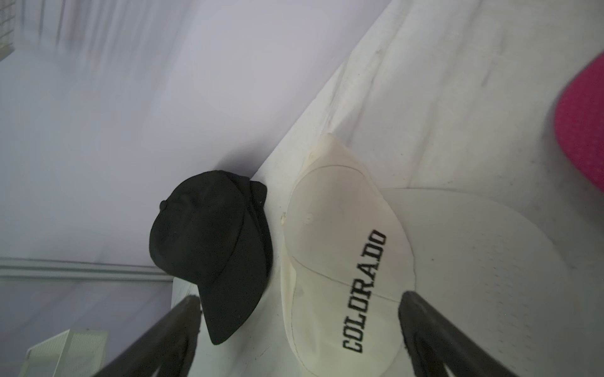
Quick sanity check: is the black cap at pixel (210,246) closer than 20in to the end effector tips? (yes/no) yes
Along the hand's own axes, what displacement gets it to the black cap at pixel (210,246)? 5.0in left, 4.8in down and 6.7in forward
